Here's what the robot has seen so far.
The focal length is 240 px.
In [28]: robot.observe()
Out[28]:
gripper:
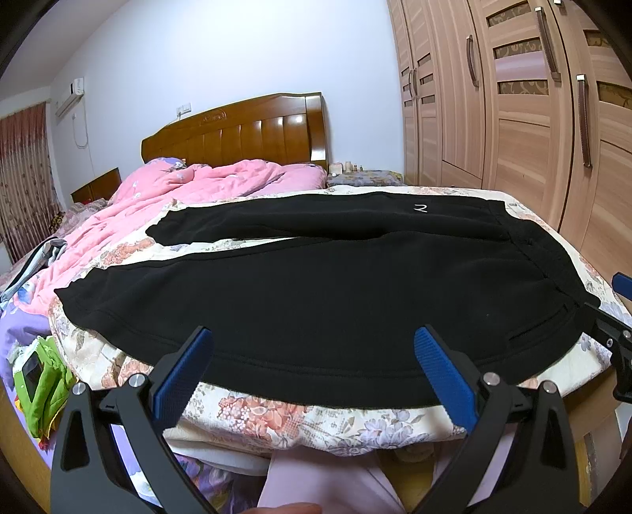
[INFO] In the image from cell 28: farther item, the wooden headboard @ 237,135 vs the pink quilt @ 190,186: The wooden headboard
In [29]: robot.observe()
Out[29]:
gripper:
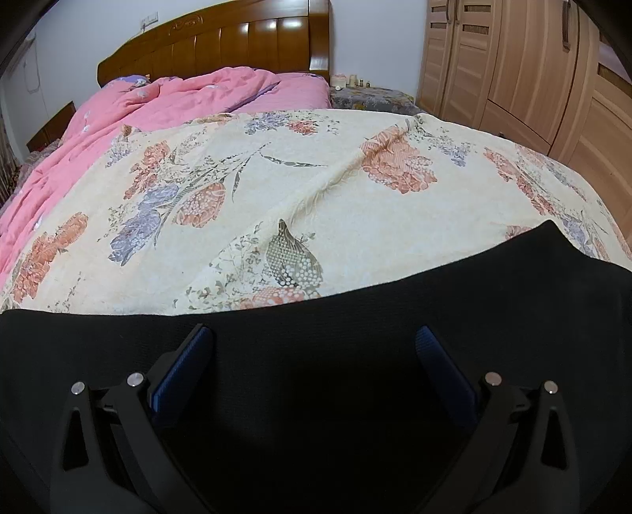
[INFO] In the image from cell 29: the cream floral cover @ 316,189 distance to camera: 7.2 inches
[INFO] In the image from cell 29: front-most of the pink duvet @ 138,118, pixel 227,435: Pixel 227,435
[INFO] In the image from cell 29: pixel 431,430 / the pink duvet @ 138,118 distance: 38.8 inches
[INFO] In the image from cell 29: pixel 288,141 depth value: 9.8 inches
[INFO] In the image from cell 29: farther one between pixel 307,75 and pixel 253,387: Pixel 307,75
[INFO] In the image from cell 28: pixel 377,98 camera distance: 58.7 inches
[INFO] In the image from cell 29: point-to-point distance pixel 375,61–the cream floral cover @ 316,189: 62.4 inches
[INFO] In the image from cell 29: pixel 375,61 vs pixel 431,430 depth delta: 41.3 inches
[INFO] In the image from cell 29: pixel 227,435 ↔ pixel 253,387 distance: 1.1 inches
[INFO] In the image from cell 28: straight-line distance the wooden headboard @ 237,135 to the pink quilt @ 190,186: 28.1 inches
